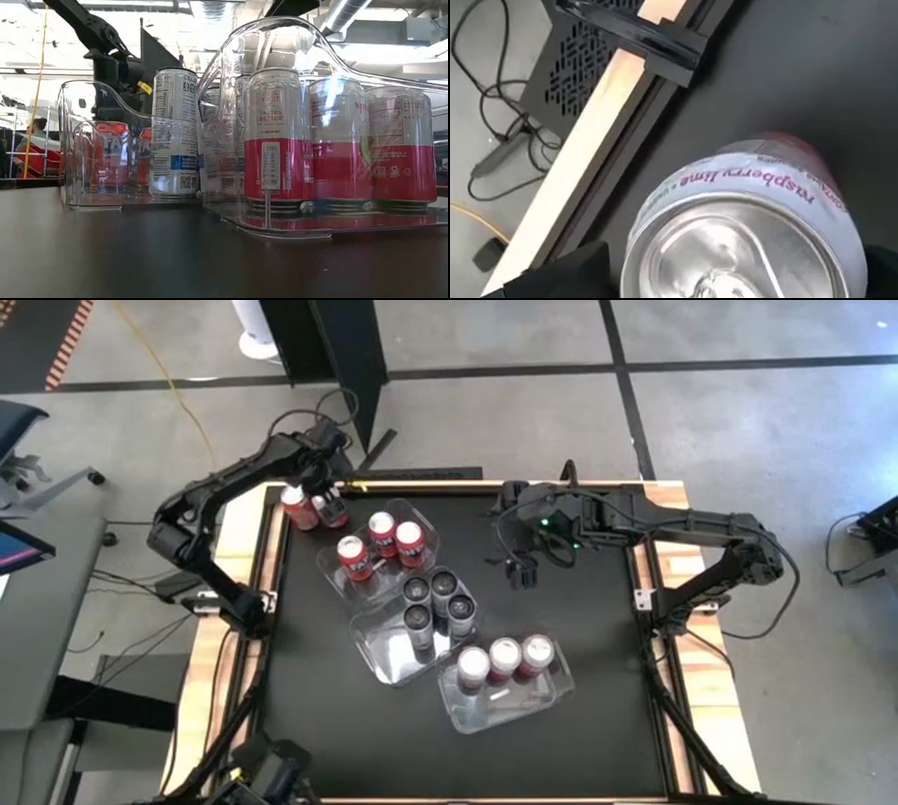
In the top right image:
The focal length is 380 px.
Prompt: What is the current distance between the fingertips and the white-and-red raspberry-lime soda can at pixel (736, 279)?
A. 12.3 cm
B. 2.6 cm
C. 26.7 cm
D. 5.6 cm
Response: B.

